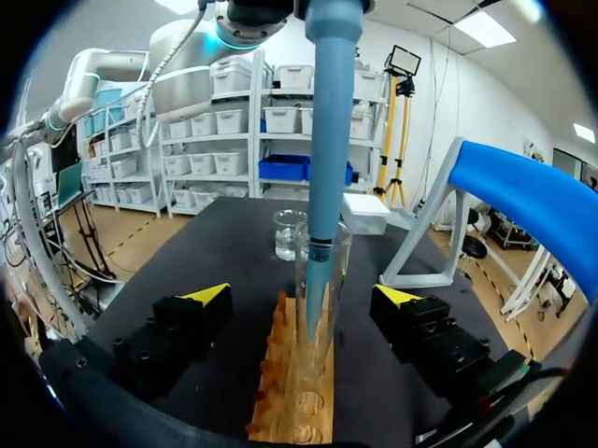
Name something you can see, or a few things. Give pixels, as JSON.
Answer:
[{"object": "test tube", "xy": [301, 309]}]

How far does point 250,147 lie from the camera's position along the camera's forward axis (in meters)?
1.694

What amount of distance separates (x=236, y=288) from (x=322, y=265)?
0.904 ft

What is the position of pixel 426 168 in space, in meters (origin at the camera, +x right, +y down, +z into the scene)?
(1.561, -0.627, 2.090)

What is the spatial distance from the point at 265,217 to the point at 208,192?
1.657 m

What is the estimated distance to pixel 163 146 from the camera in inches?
68.18

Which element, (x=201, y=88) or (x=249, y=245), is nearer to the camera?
(x=201, y=88)

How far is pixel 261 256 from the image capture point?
387mm

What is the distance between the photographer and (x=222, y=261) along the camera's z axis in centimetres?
35.9

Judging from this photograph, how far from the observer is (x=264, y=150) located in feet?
6.721

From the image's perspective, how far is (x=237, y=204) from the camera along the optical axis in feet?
2.047

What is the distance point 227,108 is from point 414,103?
222.9 cm

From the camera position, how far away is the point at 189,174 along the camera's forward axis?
189.1 centimetres

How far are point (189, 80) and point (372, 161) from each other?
2.127 m

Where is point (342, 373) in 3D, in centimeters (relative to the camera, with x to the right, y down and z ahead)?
(4.6, 18.3, 17.4)

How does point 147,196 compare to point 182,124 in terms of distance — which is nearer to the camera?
point 182,124

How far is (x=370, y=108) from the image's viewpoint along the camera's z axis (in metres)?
1.789

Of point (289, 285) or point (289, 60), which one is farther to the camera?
point (289, 60)
